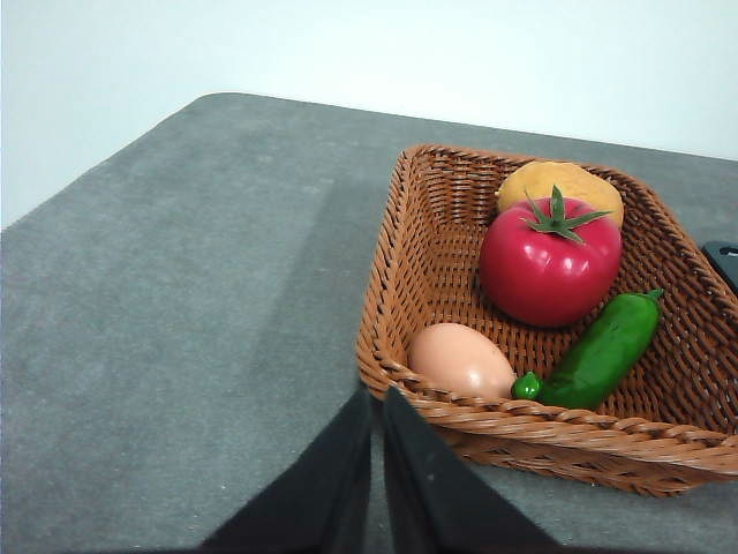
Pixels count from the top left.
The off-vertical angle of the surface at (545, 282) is 6°.
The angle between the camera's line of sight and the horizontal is 33°.
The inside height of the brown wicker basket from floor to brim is 0.06 metres.
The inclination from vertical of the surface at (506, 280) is 6°.
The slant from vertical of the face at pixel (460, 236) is 88°.
